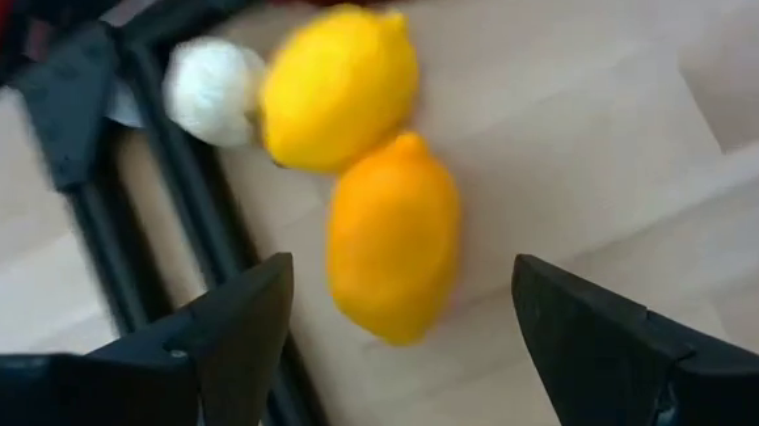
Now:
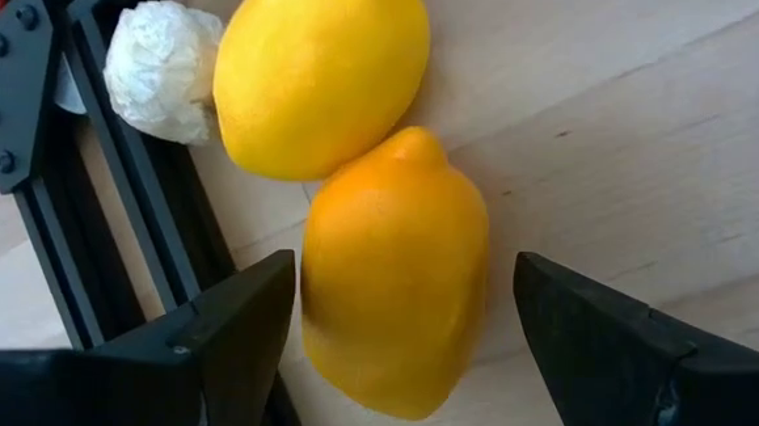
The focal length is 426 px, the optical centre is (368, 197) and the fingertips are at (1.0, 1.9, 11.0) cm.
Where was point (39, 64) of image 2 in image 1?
[97, 85]
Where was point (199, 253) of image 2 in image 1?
[232, 236]
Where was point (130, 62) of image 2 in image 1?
[198, 84]
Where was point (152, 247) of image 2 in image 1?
[194, 232]
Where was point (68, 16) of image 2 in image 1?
[126, 48]
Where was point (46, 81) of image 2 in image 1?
[101, 99]
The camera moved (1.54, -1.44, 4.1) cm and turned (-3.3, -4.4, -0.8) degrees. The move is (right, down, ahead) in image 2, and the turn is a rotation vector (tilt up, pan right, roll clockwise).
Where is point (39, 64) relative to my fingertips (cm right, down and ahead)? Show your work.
Match in image 1: (97, 85)
Lens distortion: small
Corrected for the turn = (97, 85) rotated by (3.3, 4.4, 0.8) degrees = (139, 60)
Parallax in x = 139 - 39 = 100 px
Pixels from centre = 139 - 368 = -229 px
Depth = (focal length * move right - pixels from centre * move ahead) / parallax = (426 * 1.54 - (-229) * 4.1) / 100 = (656.04 - (-938.9)) / 100 = 1594.94 / 100 = 15.9 cm
Right of the camera ≈ -12.4 cm
Down from the camera ≈ -5.1 cm
From the fingertips = (right, down, depth) - fingertips = (-12.4, -5.1, 15.9) - (1.0, 1.9, 11.0) = (-13.4, -7.0, 4.9) cm
Between the fingers? no
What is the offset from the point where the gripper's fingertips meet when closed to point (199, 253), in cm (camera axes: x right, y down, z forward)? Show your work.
Match in image 1: (232, 236)
Lens distortion: small
Corrected for the turn = (232, 236) rotated by (3.3, 4.4, 0.8) degrees = (267, 209)
Parallax in x = 267 - 199 = 68 px
Pixels from centre = 267 - 368 = -101 px
Depth = (focal length * move right - pixels from centre * move ahead) / parallax = (426 * 1.54 - (-101) * 4.1) / 68 = (656.04 - (-414.1)) / 68 = 1070.14 / 68 = 15.7 cm
Right of the camera = (x - centre x) * depth / focal length = (199 - 368) * 15.7 / 426 = -6.2 cm
Down from the camera = (y - centre y) * depth / focal length = (253 - 197) * 15.7 / 426 = 2.1 cm
From the fingertips = (right, down, depth) - fingertips = (-6.2, 2.1, 15.7) - (1.0, 1.9, 11.0) = (-7.2, 0.2, 4.7) cm
Between the fingers? no
